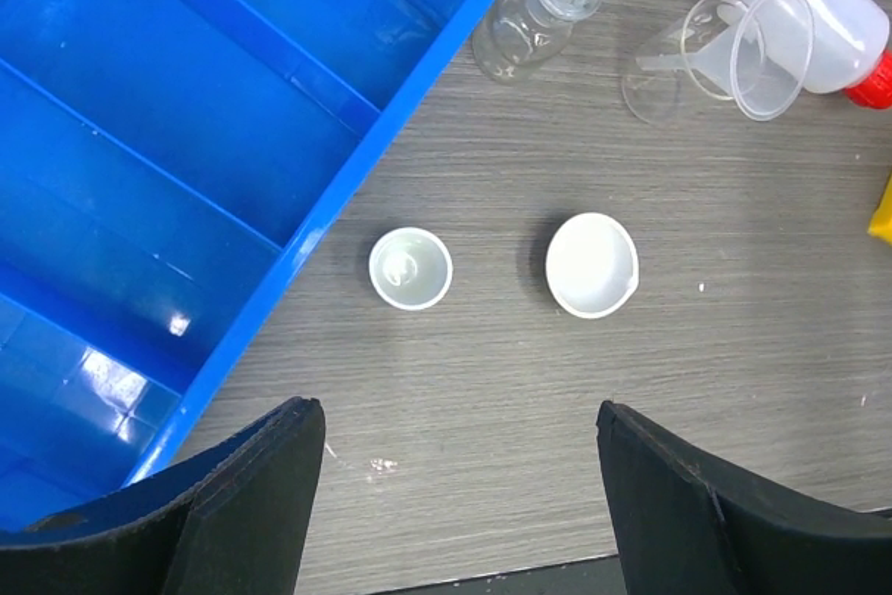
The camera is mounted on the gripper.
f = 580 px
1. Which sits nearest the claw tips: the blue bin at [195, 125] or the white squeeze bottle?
the blue bin
